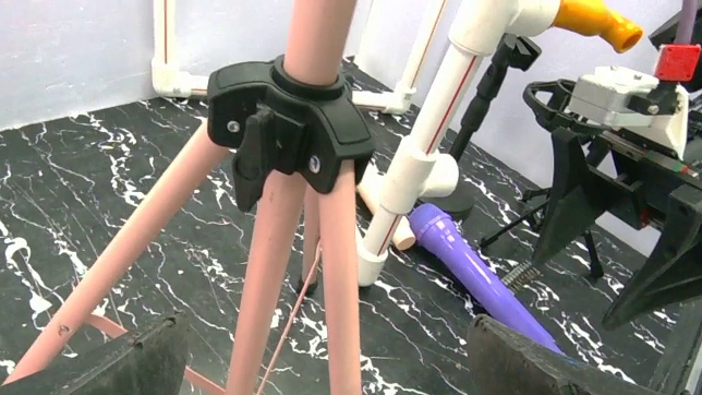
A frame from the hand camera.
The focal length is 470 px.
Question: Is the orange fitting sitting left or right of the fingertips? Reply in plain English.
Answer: Measured against the claw, the orange fitting lies right.

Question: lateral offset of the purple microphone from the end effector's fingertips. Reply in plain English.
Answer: Laterally, the purple microphone lies away from the gripper tips by 12.5 centimetres to the right.

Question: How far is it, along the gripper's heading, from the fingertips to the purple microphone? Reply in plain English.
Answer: Ignoring sideways offset, the purple microphone is ahead of the fingertips along the approach axis by 29.1 centimetres.

